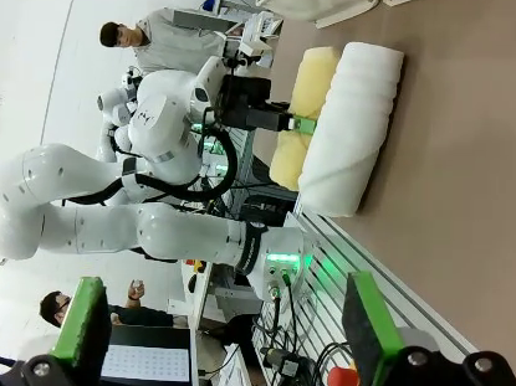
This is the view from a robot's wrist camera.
The white roll at x=348, y=138 is roughly 8.1 cm across.
Taking its longest dimension, the white roll at x=348, y=138 measures about 21.3 cm.
The yellow towel has a depth from the camera of 66.4 cm.
